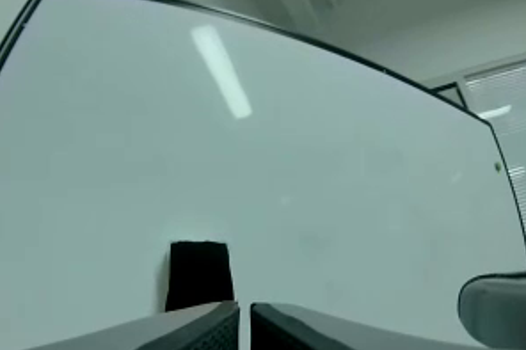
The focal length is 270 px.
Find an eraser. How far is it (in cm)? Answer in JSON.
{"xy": [198, 276], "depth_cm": 21.9}
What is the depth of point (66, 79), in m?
0.26
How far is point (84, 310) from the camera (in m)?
0.19
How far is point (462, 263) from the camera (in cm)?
39.3
